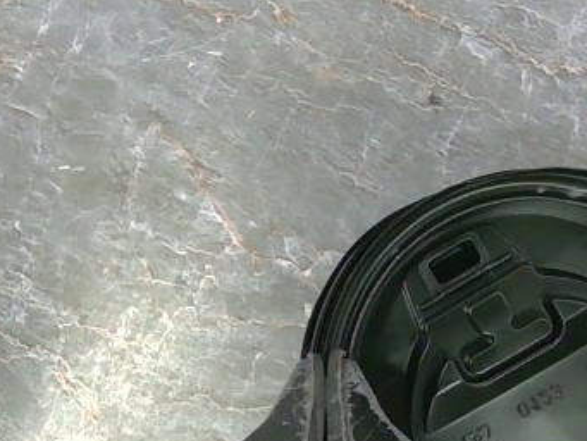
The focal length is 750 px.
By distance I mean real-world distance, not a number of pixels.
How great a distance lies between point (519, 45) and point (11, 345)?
6.97 inches

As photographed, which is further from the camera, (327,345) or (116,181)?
(116,181)

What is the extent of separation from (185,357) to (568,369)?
112 millimetres

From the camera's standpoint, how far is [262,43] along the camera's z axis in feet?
0.764

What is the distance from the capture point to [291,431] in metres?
0.101

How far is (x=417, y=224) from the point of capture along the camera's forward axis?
0.153 meters

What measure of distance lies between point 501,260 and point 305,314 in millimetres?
78

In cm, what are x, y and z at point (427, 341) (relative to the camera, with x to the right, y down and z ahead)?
(2.8, 2.6, 15.4)

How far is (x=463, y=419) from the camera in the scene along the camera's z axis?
0.154 m

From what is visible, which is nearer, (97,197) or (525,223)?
(525,223)

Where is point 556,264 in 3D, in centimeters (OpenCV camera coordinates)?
(5.7, 0.9, 15.7)

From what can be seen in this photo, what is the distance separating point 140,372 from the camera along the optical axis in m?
0.221

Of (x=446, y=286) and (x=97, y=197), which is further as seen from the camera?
(x=97, y=197)

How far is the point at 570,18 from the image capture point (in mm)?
224

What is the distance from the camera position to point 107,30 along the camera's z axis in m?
0.239

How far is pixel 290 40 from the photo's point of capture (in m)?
0.232

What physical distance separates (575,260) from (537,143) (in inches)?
2.77

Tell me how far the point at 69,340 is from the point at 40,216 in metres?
0.039

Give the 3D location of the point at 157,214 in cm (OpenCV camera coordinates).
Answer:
(-4.0, -0.1, 22.8)

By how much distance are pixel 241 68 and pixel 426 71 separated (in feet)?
0.183

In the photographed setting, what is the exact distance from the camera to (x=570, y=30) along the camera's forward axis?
0.223m
